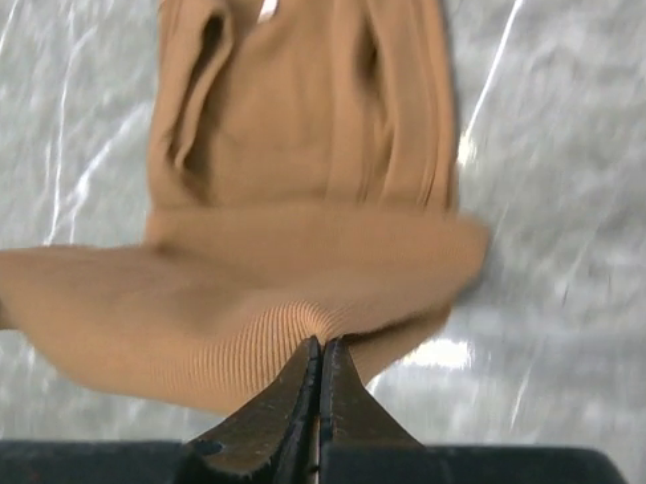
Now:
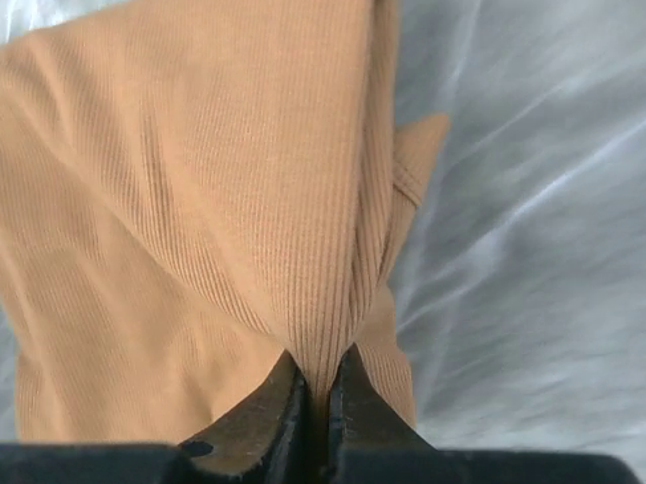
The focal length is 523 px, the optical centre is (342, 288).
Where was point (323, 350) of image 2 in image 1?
moved
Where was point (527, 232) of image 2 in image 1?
out of view
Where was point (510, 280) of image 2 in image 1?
out of view
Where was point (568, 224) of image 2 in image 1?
out of view
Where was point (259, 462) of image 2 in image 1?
on the gripper
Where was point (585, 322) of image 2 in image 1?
out of view
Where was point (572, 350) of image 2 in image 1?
out of view
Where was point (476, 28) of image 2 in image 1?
out of view
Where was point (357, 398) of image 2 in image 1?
on the gripper
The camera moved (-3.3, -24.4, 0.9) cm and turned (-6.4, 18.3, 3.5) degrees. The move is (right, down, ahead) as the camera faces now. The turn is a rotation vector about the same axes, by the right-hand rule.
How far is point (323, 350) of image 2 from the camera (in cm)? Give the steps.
Same point in image 1: it moved, so can't triangulate
Depth by eye ≈ 12.4 cm
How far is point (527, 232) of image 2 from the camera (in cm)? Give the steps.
Same point in image 1: out of view, so can't triangulate
Depth by eye ≈ 20.2 cm
